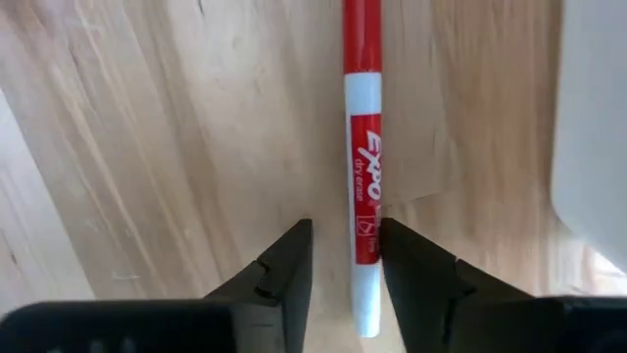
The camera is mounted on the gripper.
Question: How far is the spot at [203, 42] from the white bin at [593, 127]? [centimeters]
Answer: 11.4 centimeters.

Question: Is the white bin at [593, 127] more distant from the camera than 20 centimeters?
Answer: No.

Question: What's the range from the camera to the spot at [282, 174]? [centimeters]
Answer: 10.4 centimeters.

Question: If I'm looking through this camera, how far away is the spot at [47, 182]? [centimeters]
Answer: 10.1 centimeters.

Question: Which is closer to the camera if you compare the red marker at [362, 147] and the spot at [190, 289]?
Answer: The red marker at [362, 147].

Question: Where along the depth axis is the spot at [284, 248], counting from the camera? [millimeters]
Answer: 81 millimeters.

